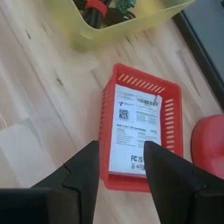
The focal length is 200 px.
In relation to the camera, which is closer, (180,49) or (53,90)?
(53,90)

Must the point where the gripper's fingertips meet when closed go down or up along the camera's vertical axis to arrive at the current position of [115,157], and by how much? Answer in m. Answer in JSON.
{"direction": "down", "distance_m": 0.036}

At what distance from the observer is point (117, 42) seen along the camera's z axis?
0.347 m

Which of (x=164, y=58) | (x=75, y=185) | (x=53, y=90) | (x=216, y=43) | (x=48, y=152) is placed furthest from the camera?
(x=216, y=43)

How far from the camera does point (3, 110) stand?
231 millimetres

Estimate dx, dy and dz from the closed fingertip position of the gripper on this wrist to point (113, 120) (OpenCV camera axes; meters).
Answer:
(-0.004, -0.008, 0.150)

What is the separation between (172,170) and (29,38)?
270 millimetres

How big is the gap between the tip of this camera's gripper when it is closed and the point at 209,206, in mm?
59

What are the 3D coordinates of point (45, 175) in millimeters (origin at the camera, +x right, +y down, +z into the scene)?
(-79, 74, 234)

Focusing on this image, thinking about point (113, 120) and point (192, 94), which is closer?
point (113, 120)

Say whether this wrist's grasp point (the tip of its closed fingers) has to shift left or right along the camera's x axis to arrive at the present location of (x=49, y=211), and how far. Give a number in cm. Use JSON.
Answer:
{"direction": "left", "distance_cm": 1.7}

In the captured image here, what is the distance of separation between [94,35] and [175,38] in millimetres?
237

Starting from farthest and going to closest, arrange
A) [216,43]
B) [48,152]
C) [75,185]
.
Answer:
[216,43], [48,152], [75,185]

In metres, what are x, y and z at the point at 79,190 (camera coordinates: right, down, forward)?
(-0.010, 0.023, 0.058)

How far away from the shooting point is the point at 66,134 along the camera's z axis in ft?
0.852

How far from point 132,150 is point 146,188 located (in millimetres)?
50

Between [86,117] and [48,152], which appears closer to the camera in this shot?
[48,152]

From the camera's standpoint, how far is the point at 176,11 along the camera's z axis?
368 mm

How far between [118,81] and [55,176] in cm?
22.1

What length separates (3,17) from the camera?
0.866 feet

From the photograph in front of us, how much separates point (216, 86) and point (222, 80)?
0.065 ft

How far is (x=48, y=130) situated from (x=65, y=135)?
23mm

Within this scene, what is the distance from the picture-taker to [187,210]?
64mm

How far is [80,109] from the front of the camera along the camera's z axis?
27.9 cm

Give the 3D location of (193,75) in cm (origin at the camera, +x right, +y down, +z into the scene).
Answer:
(16.7, -7.7, 42.5)

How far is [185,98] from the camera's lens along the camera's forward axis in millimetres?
392

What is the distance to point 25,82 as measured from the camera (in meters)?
0.253
